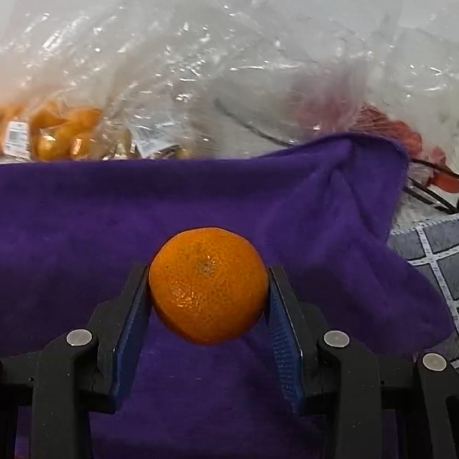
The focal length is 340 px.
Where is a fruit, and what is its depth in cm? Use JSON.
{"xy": [209, 276], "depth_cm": 9.4}
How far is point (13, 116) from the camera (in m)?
0.32
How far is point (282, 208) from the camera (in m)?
0.22
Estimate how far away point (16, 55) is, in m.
0.29
